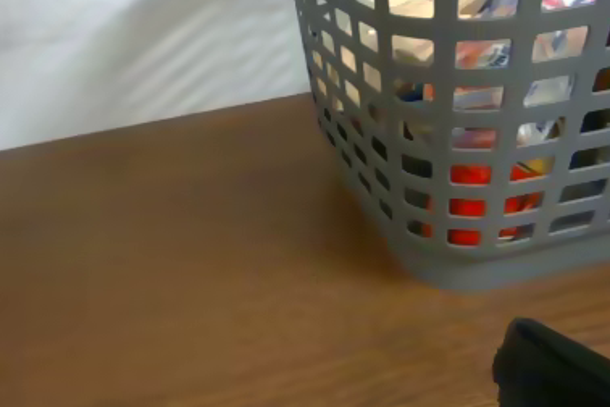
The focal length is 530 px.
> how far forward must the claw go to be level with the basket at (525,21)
approximately 15.0 cm
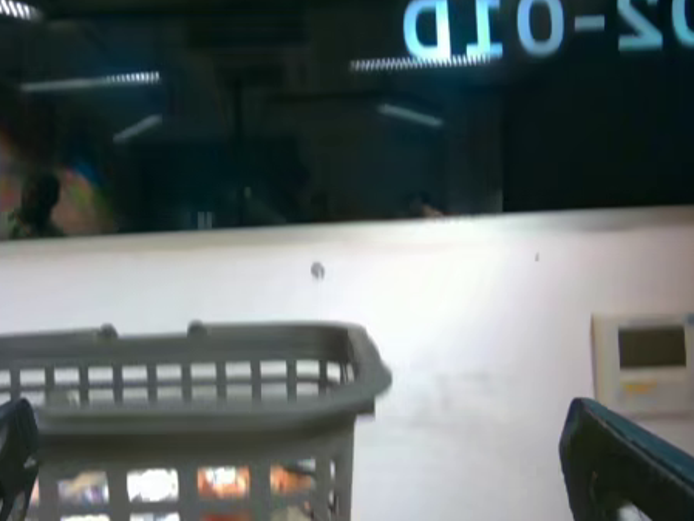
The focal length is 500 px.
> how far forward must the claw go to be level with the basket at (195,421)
approximately 11.0 cm
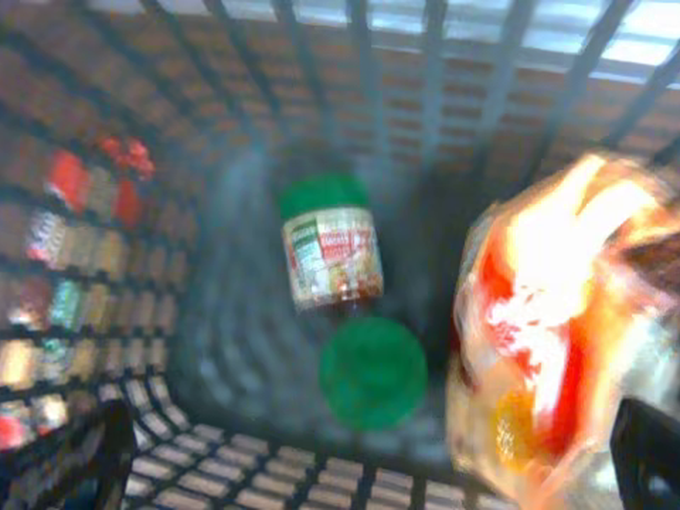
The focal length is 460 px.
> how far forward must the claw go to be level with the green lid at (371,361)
approximately 15.7 cm
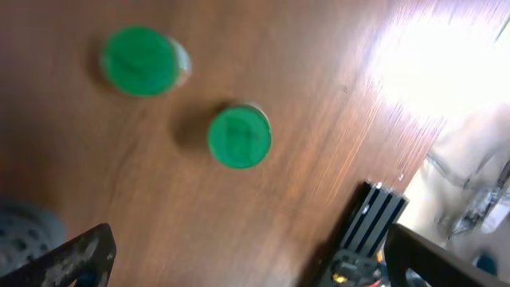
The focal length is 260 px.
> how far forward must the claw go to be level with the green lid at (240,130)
approximately 17.6 cm
